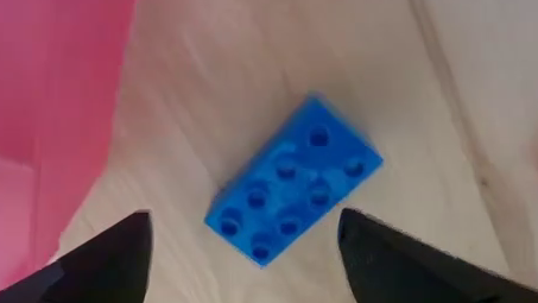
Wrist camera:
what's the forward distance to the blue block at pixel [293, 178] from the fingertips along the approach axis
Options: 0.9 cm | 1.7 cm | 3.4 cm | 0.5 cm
3.4 cm

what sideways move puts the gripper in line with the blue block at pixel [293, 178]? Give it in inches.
0.7 in right

